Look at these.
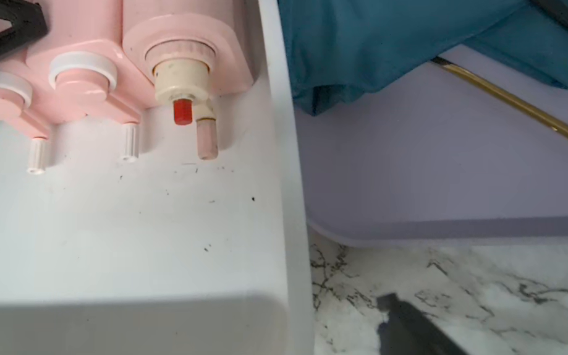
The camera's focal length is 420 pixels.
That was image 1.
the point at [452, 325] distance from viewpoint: 22 cm
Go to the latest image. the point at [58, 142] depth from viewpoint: 26 cm
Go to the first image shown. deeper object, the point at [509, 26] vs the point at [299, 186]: the point at [509, 26]
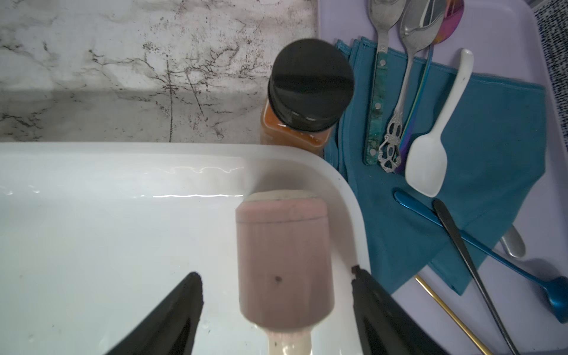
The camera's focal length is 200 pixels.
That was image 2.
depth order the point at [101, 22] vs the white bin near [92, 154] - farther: the point at [101, 22]
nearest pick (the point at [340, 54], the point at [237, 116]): the point at [340, 54]
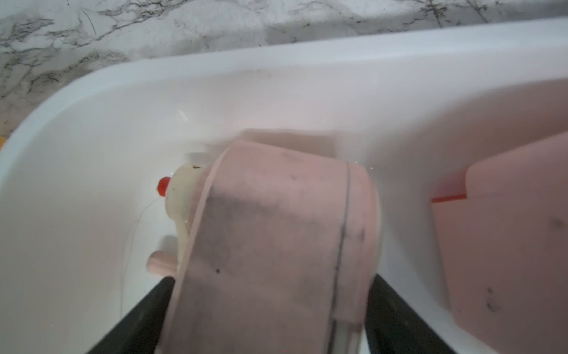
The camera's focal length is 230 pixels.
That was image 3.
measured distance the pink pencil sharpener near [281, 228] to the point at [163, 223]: 9 cm
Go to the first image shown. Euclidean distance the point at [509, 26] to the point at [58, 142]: 27 cm
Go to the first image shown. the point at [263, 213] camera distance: 23 cm
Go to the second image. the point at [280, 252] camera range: 10 cm
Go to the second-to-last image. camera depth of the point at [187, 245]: 18 cm
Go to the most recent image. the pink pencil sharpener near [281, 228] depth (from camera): 8 cm
